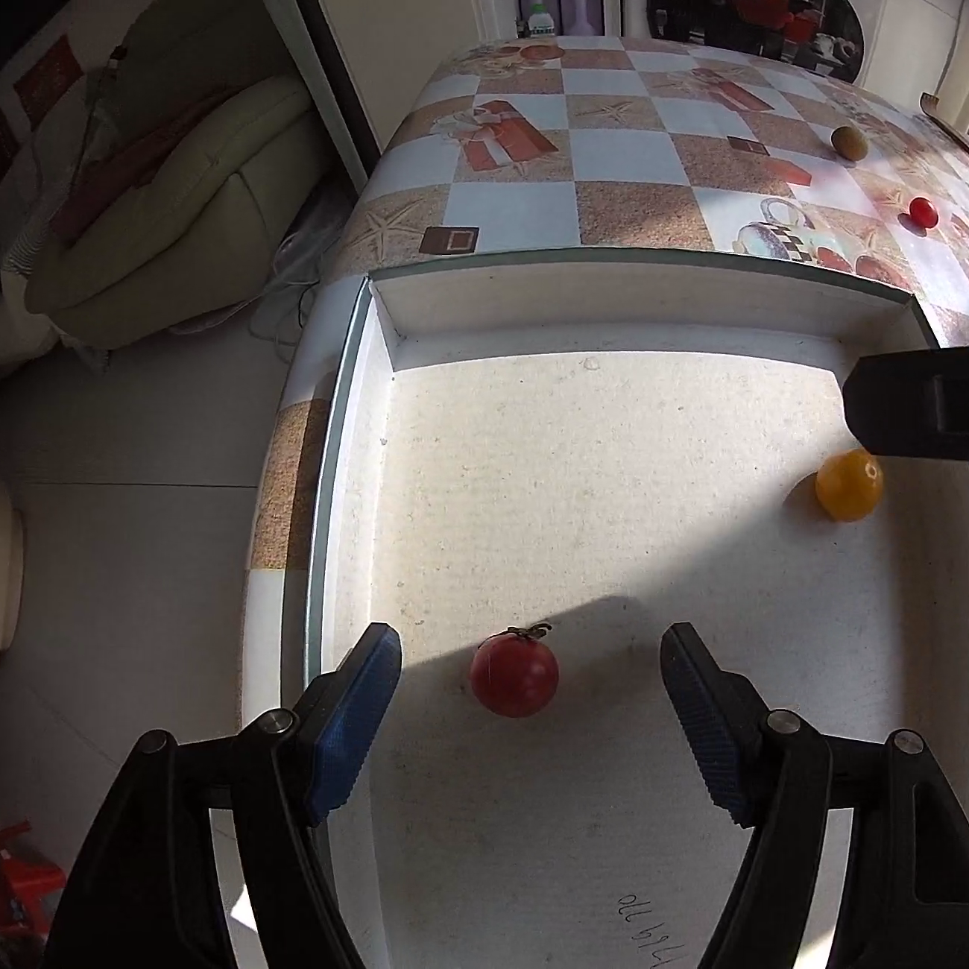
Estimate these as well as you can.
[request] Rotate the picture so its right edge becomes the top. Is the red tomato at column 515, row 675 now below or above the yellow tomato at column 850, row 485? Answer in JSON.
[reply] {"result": "below"}
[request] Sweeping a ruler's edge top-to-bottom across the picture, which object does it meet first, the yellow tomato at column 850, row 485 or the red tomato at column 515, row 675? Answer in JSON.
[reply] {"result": "the yellow tomato"}
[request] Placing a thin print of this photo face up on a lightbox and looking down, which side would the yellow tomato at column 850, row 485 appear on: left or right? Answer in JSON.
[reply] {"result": "right"}
